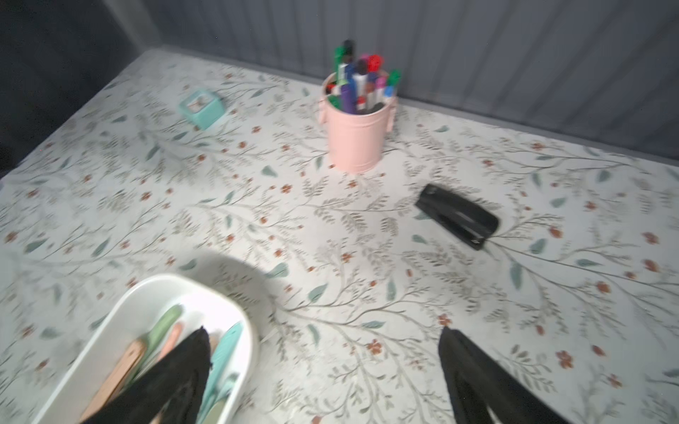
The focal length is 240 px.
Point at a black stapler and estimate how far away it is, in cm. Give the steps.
Location: (472, 224)
Opposite edges: (446, 229), (466, 199)
Apparent span = √((466 - 446)² + (229 - 199)²) = 36 px
Actual span ≈ 4.8 cm
Distance = focal length · actual span / apparent span = 240 · 4.8 / 36 = 32.0 cm
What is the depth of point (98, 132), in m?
0.473
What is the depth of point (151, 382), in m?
0.067
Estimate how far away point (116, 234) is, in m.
0.369
